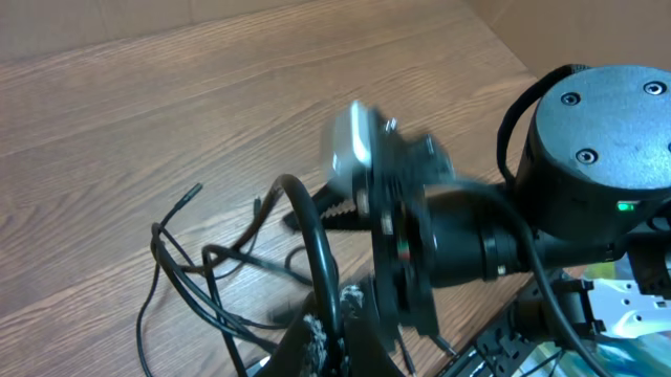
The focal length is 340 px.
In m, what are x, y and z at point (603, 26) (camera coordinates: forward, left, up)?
(0.752, -0.594, 0.363)

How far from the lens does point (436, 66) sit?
80.6 cm

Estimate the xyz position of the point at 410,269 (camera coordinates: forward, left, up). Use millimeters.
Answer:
(177, -38, -42)

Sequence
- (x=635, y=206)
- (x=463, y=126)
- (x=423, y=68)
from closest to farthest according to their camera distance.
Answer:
(x=635, y=206), (x=463, y=126), (x=423, y=68)

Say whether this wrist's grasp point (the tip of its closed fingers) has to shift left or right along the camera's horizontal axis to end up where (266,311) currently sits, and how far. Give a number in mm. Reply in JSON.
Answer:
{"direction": "left", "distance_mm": 96}

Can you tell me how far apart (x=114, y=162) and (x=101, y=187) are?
4.3 centimetres

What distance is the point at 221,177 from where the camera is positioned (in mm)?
536

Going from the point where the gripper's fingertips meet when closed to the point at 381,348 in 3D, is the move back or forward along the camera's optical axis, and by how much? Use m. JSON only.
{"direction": "back", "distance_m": 0.032}

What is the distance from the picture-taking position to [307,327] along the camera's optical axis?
0.071m

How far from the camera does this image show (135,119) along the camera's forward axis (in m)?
0.538

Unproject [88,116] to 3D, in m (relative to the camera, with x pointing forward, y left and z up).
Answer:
(0.519, 0.381, 0.111)

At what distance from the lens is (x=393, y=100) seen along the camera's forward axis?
716 mm

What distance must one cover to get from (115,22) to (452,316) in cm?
74.0

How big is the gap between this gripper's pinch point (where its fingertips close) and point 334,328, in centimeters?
1.7

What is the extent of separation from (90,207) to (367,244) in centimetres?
40.4

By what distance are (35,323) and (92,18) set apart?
0.458 meters

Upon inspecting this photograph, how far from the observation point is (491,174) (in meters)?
0.702

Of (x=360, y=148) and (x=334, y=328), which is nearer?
(x=334, y=328)

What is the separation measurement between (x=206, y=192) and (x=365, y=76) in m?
0.410

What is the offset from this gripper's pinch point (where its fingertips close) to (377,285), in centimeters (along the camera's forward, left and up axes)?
(7.9, -2.2, -1.5)

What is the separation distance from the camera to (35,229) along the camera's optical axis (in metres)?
0.435

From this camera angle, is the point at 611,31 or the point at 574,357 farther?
the point at 611,31

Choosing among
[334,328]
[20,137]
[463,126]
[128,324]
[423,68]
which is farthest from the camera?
[423,68]

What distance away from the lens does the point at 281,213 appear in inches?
21.19

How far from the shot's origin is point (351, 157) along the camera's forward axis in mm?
154

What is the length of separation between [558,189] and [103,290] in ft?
1.634

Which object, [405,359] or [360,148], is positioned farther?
[405,359]
